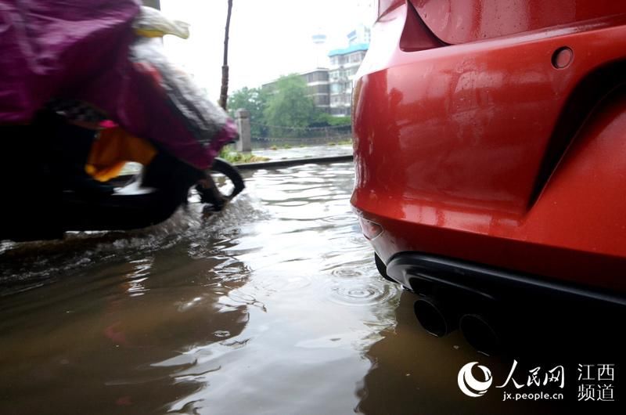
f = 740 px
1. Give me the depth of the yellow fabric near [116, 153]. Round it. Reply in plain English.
The yellow fabric near [116, 153] is at a depth of 129 inches.
